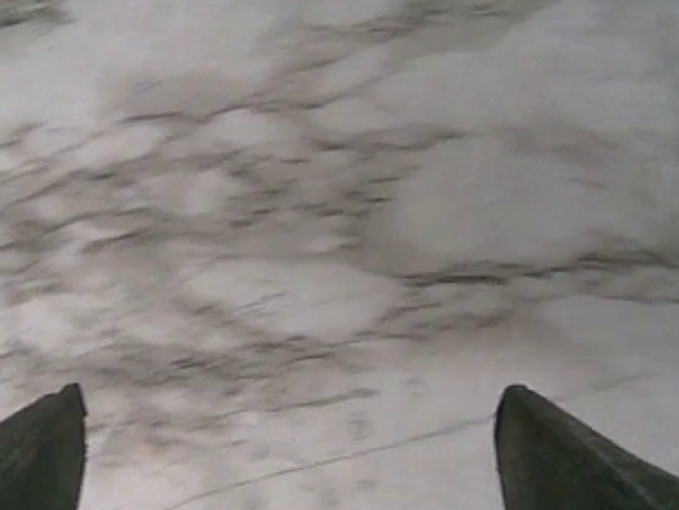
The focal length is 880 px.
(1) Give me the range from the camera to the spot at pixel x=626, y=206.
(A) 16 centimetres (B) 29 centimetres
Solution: (B)
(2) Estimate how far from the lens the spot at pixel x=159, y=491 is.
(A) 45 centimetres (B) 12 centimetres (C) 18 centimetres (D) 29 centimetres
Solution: (D)
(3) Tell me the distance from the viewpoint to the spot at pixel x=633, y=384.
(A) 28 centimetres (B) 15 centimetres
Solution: (A)
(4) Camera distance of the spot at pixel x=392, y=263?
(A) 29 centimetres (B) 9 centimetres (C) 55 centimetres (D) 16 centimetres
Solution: (A)
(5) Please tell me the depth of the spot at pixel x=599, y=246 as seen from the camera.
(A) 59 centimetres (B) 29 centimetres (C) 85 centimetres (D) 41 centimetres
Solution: (B)
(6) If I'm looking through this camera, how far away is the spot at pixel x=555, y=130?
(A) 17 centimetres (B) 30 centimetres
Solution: (B)
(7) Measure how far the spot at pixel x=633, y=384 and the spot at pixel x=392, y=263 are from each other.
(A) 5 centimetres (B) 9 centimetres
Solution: (B)
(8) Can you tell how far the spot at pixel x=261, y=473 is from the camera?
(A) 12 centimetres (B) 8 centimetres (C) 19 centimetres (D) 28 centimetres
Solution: (D)
